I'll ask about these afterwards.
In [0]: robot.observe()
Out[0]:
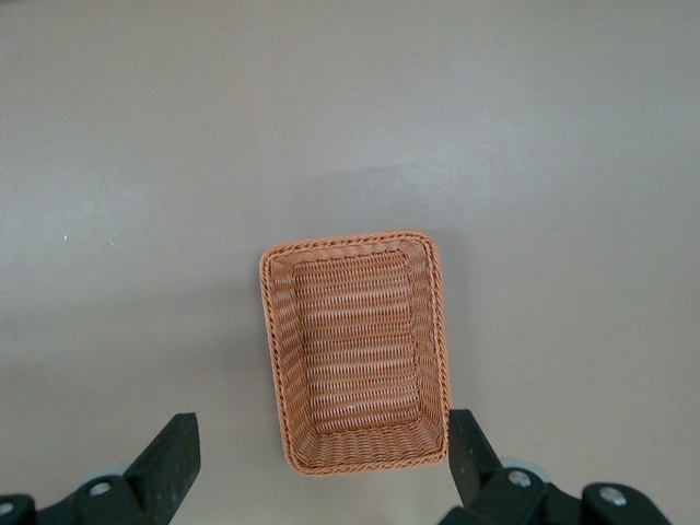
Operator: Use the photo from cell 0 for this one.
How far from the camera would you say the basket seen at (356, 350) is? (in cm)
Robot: 64.7
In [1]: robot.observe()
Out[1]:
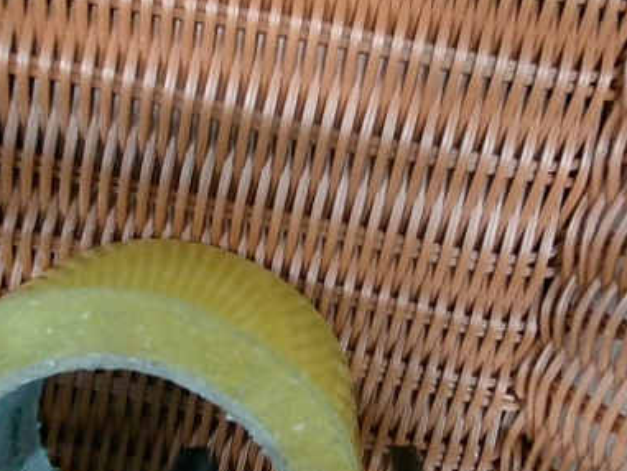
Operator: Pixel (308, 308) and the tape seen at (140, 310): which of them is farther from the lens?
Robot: pixel (308, 308)
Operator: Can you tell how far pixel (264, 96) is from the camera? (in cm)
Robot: 16.7
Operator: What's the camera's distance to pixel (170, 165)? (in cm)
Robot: 17.0
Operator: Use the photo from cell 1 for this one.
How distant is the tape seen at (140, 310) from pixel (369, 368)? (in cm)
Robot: 7.9
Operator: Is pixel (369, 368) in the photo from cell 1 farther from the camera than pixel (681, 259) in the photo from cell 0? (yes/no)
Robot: no
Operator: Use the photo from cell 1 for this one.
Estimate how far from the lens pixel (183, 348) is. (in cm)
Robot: 12.6
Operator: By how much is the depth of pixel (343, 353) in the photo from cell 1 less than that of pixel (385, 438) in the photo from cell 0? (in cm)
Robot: 46.7
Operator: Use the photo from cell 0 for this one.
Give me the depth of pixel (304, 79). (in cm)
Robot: 60.1
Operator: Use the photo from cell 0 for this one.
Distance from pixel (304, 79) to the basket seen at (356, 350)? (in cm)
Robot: 40.5
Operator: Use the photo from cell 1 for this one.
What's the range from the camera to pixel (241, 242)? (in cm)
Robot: 17.5
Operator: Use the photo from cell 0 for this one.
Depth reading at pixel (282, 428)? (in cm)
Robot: 61.3
